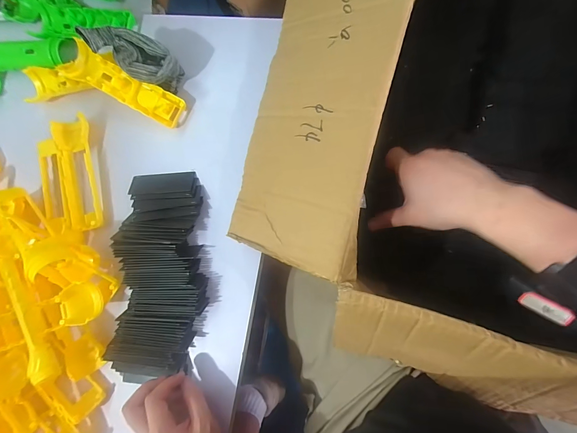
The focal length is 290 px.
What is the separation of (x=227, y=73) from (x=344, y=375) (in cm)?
42.9

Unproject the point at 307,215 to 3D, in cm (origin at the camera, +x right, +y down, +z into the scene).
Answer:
(1.9, -0.1, 29.3)

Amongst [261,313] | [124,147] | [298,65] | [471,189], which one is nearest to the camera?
[471,189]

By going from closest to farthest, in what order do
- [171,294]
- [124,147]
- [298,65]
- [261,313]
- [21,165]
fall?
[298,65]
[171,294]
[124,147]
[21,165]
[261,313]

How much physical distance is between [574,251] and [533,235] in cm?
2.6

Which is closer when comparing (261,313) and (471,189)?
(471,189)

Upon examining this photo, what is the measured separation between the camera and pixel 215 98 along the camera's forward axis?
404 millimetres

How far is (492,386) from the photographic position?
29.4cm

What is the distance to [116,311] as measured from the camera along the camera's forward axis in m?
0.417

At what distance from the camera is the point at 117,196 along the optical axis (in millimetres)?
421

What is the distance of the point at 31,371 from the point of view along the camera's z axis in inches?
14.23

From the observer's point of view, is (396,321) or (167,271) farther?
(167,271)

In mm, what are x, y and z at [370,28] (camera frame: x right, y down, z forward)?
(76, -175, 272)

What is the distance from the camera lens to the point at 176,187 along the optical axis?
1.297 ft

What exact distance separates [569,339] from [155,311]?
462mm

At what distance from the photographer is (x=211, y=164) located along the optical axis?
1.318 feet

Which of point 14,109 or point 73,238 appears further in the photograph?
point 14,109

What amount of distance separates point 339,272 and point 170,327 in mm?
239

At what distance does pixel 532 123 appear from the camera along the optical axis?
1.097 feet

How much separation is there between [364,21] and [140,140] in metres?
0.319

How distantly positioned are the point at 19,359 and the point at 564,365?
0.607 m

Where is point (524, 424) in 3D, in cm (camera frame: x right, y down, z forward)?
(25.4, 22.4, 31.6)

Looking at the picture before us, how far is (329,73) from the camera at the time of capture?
0.292 m
